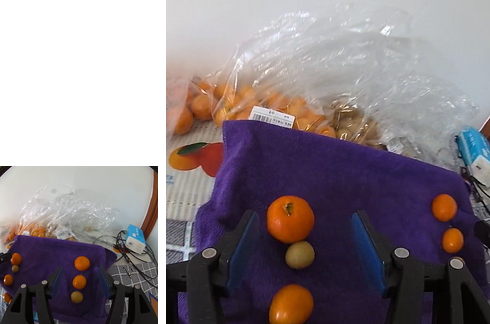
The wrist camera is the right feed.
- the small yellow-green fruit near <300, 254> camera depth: 149 mm
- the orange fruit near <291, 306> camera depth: 114 mm
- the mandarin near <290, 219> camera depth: 152 mm
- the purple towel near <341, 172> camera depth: 239 mm
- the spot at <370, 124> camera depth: 271 mm
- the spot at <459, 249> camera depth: 203 mm
